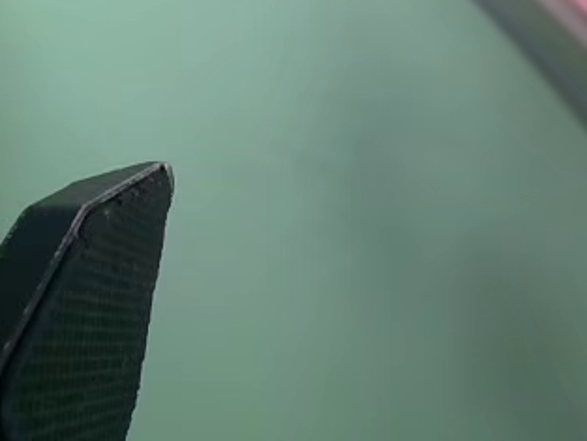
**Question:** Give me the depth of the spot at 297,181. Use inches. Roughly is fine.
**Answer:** 8 in

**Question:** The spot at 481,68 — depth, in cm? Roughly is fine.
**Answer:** 21 cm

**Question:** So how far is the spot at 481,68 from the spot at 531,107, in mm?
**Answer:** 20 mm

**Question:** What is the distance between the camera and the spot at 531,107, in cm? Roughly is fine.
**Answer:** 20 cm

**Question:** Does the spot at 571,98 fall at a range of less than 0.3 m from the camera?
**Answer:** yes

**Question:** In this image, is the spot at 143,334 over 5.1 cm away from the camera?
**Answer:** yes

